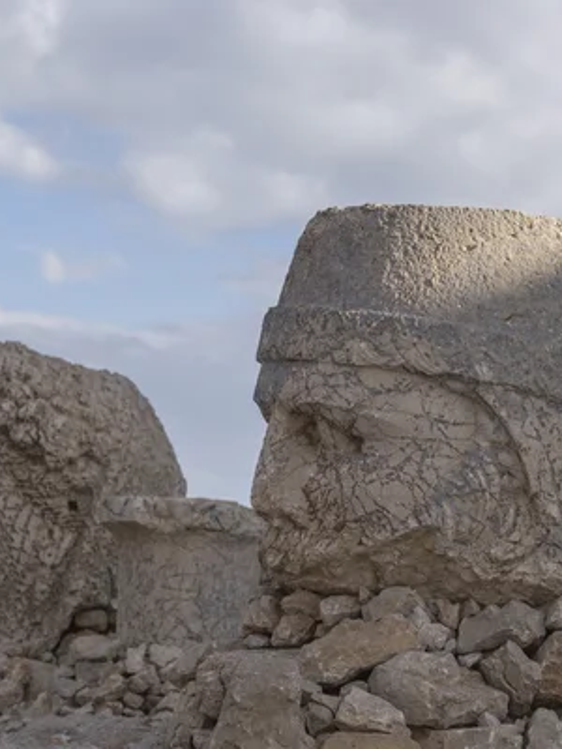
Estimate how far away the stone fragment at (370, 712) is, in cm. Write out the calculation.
Opposite edges: (334, 716), (406, 722)
Actual size ≈ 23.0 cm
Size in the image = √((406 - 334)² + (722 - 716)²) = 72 px
Focal length ≈ 1700 px
Depth = focal length × actual size / size in the image = 1700 × 23.0 / 72 = 543.1 cm
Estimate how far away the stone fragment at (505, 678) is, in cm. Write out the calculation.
Opposite edges: (487, 653), (531, 708)
Actual size ≈ 23.1 cm
Size in the image = √((531 - 487)² + (708 - 653)²) = 70 px
Depth = focal length × actual size / size in the image = 1700 × 23.1 / 70 = 561.0 cm
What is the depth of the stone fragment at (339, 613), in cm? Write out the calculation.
Opposite edges: (319, 618), (357, 600)
Actual size ≈ 14.8 cm
Size in the image = √((357 - 319)² + (618 - 600)²) = 42 px
Depth = focal length × actual size / size in the image = 1700 × 14.8 / 42 = 599.0 cm
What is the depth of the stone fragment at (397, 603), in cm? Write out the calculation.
Opposite edges: (361, 609), (424, 603)
Actual size ≈ 21.3 cm
Size in the image = √((424 - 361)² + (609 - 603)²) = 63 px
Depth = focal length × actual size / size in the image = 1700 × 21.3 / 63 = 574.8 cm
